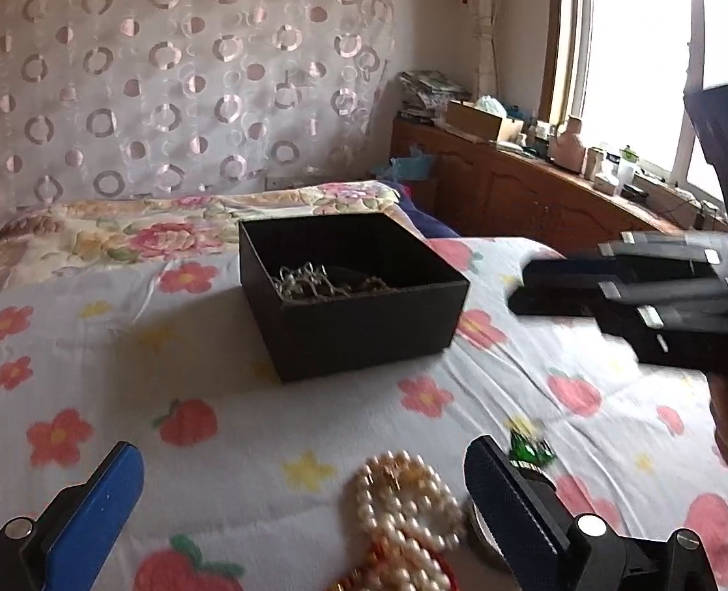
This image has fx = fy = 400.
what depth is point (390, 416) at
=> 8.9 in
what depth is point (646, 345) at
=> 4.7 in
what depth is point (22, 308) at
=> 10.0 in
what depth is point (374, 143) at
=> 88.0 in
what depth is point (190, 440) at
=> 7.4 in
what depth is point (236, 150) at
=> 75.6 in
